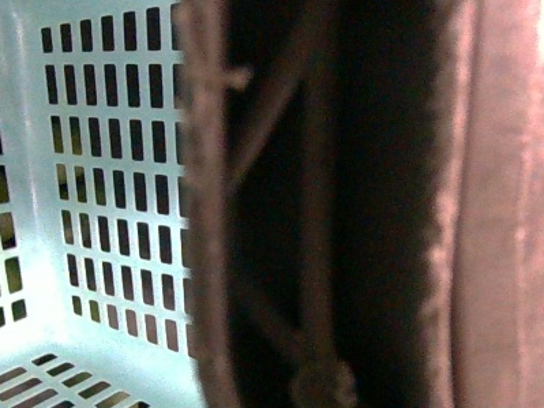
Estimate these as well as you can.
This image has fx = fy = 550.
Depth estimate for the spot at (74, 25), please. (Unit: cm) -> 29.2 centimeters.
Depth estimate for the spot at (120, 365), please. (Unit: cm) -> 32.2 centimeters.
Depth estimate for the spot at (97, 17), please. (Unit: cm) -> 28.4 centimeters.
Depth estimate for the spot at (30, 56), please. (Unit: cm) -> 31.1 centimeters.
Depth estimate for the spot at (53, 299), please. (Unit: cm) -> 34.5 centimeters.
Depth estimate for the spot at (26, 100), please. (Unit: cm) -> 31.7 centimeters.
